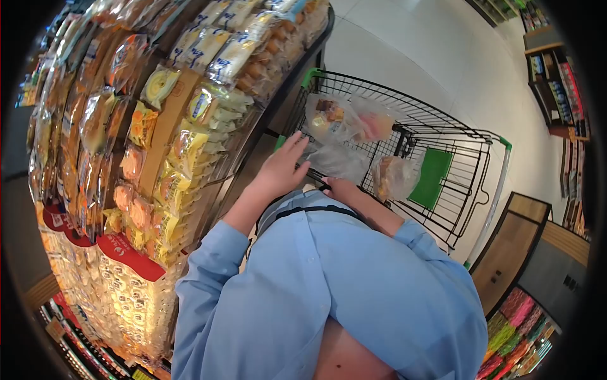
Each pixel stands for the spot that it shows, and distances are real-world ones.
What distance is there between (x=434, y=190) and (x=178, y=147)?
0.91 meters

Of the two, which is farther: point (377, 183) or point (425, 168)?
point (377, 183)

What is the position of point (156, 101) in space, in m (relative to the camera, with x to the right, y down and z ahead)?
(-0.357, -0.208, 0.348)

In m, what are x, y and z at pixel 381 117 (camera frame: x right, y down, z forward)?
(0.348, -0.297, 0.753)

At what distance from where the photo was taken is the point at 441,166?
67.0 cm

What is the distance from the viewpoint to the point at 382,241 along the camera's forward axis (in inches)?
11.17

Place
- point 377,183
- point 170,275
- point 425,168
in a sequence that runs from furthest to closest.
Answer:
point 377,183
point 425,168
point 170,275

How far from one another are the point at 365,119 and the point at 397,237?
56.1cm

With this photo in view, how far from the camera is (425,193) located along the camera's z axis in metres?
0.72

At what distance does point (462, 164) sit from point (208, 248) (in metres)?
0.88

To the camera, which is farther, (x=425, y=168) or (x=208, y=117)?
(x=425, y=168)

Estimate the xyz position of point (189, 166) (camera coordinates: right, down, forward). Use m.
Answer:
(-0.260, -0.045, 0.400)

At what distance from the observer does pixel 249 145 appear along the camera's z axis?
699 millimetres

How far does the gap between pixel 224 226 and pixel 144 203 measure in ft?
0.94

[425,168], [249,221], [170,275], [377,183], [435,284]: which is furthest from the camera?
[377,183]

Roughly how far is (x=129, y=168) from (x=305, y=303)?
0.55 m

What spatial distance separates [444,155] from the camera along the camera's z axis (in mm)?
658

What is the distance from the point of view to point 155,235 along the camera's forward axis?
0.45 metres

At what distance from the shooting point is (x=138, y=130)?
34.9 cm

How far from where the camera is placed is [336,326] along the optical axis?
0.600 ft

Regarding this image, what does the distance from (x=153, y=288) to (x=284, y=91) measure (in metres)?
0.86

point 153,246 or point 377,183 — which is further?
point 377,183

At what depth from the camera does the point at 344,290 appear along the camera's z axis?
0.22 m
